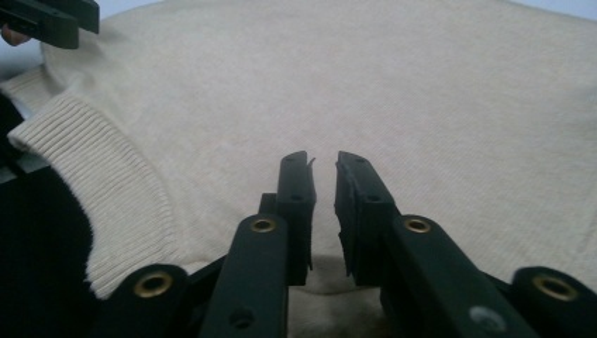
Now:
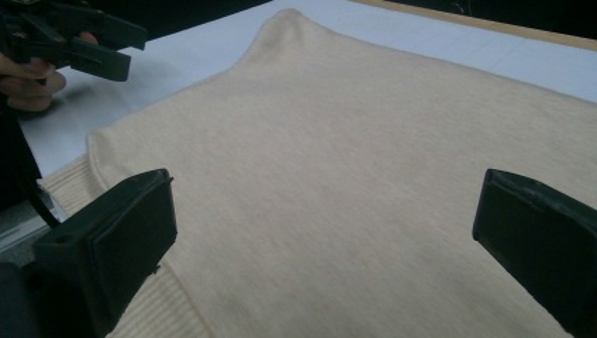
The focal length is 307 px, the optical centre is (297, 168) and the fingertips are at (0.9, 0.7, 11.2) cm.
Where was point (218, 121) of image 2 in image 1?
[166, 30]
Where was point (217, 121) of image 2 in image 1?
[165, 30]
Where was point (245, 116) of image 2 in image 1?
[192, 24]
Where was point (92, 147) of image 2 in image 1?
[48, 54]
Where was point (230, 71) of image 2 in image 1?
out of view
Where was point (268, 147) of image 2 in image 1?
[211, 46]
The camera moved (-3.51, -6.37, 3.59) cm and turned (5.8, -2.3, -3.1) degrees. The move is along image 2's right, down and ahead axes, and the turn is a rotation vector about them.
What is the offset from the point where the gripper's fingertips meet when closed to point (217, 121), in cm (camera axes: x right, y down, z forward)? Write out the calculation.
Match in image 1: (165, 30)
Lens distortion: small
Corrected for the turn = (165, 30) rotated by (-5.8, 2.3, 3.1) degrees = (191, 61)
Parallax in y = 61 - 121 = -60 px
Pixels from centre = 61 - 168 = -107 px
Depth = (focal length · move down - pixels from centre · move ahead) / parallax = (307 · (-6.37) - (-107) · 3.59) / (-60) = (-1955.59 - (-384.13)) / (-60) = -1571.46 / (-60) = 26.2 cm
Right of the camera = (x - centre x) · depth / focal length = (217 - 297) · 26.2 / 307 = -6.8 cm
Down from the camera = (y - centre y) · depth / focal length = (121 - 168) · 26.2 / 307 = -4.0 cm
From the fingertips = (right, down, depth) - fingertips = (-6.8, -4.0, 26.2) - (0.9, 0.7, 11.2) = (-7.7, -4.7, 15.0) cm
Between the fingers? no
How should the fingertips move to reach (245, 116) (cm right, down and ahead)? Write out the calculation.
Match in image 1: (192, 24)
Lens distortion: small
Corrected for the turn = (192, 24) rotated by (-5.8, 2.3, 3.1) degrees = (216, 57)
Parallax in y = 57 - 116 = -59 px
Pixels from centre = 57 - 168 = -111 px
Depth = (focal length · move down - pixels from centre · move ahead) / parallax = (307 · (-6.37) - (-111) · 3.59) / (-59) = (-1955.59 - (-398.49)) / (-59) = -1557.1 / (-59) = 26.4 cm
Right of the camera = (x - centre x) · depth / focal length = (245 - 297) · 26.4 / 307 = -4.5 cm
Down from the camera = (y - centre y) · depth / focal length = (116 - 168) · 26.4 / 307 = -4.5 cm
From the fingertips = (right, down, depth) - fingertips = (-4.5, -4.5, 26.4) - (0.9, 0.7, 11.2) = (-5.4, -5.2, 15.2) cm
Between the fingers? no
